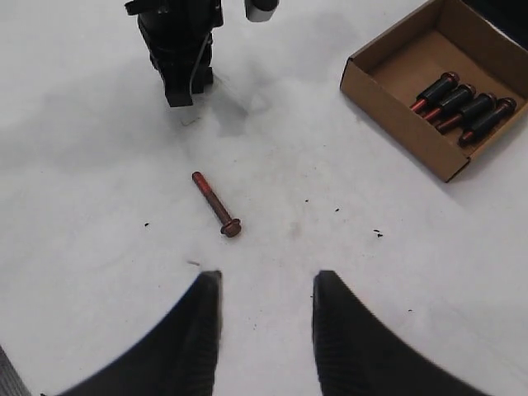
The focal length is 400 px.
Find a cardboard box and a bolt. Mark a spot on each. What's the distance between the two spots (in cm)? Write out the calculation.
Cardboard box: pixel (444, 36), depth ~ 45.4 cm
Bolt: pixel (232, 227), depth ~ 35.8 cm
Offset in the image plane ~ 30.5 cm
Depth offset = 45.4 - 35.8 = 9.6 cm
Straight-line distance = sqrt(offset in the image plane**2 + depth offset**2) = sqrt(30.5**2 + 9.6**2) = 32.0 cm
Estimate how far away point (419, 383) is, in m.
0.064
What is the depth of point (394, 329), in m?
0.341
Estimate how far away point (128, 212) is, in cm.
36.7
